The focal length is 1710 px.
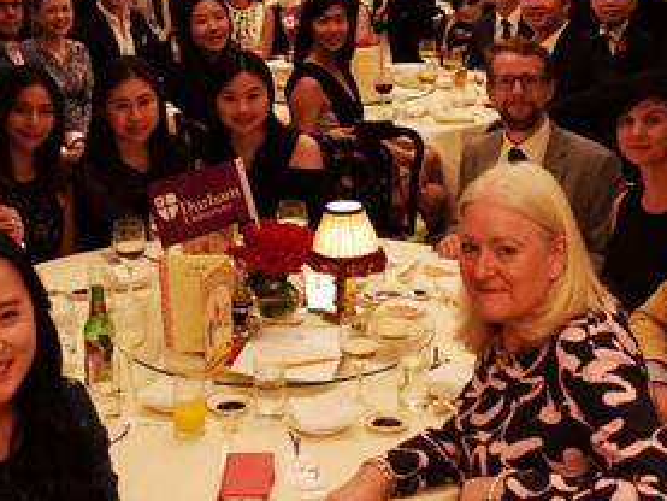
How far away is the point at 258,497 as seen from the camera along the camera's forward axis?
305 cm

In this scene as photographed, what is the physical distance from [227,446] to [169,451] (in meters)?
0.11

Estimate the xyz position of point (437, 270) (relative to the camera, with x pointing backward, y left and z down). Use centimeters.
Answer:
(-468, -28, 6)

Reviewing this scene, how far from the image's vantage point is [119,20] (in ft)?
31.9

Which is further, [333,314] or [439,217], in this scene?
[439,217]

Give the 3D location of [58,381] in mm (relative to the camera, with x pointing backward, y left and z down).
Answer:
(-2750, 442, 211)

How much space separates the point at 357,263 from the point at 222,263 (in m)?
0.35

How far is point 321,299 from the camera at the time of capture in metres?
4.27

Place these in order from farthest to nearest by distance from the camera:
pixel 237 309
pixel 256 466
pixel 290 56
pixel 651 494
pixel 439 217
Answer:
pixel 290 56
pixel 439 217
pixel 237 309
pixel 256 466
pixel 651 494

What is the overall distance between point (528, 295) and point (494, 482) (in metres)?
0.30

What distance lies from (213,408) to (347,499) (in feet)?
2.08

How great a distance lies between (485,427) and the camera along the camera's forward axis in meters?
2.89

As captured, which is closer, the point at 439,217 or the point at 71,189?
the point at 71,189

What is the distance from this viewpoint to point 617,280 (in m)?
4.59

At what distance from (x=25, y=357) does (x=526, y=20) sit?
554 centimetres

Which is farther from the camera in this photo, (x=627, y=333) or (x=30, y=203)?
(x=30, y=203)

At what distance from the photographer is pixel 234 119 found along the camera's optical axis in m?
5.67

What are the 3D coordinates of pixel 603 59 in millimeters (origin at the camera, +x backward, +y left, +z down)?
(-7490, -1178, -836)

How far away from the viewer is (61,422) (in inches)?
105

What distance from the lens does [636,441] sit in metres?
2.62

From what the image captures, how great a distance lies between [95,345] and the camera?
366cm

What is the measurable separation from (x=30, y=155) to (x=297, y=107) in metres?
1.86

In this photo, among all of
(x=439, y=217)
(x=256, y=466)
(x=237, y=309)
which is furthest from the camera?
(x=439, y=217)
